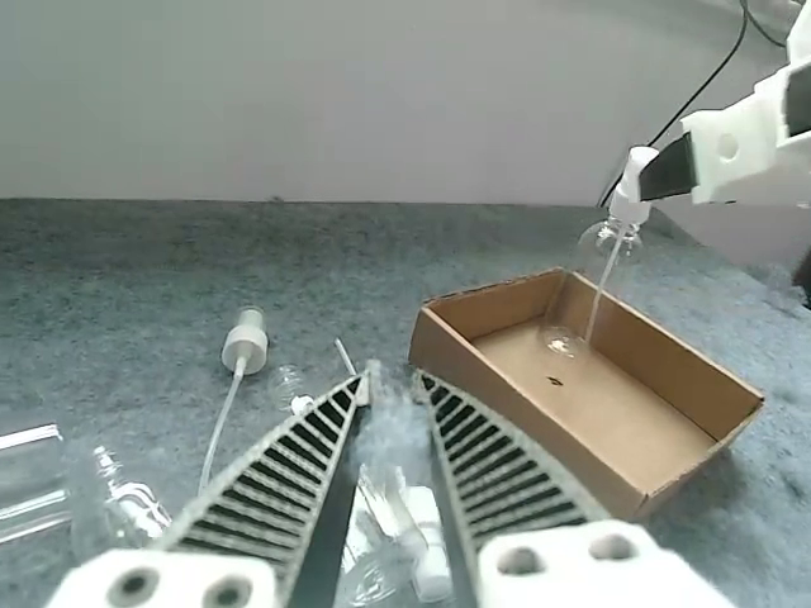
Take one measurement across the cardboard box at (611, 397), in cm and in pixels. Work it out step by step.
Actual size ≈ 16.0 cm
Edge pixels: (471, 291), (701, 465)
Apparent size = √((701 − 471)² + (465 − 291)²) = 288 px
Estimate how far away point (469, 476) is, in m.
0.097
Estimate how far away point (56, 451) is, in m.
0.246
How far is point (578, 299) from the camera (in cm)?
40.8
